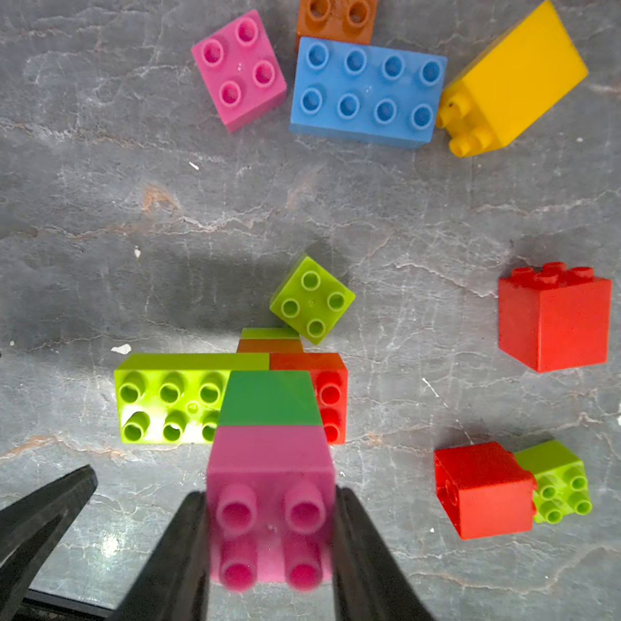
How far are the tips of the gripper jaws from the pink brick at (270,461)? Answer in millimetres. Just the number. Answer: 14
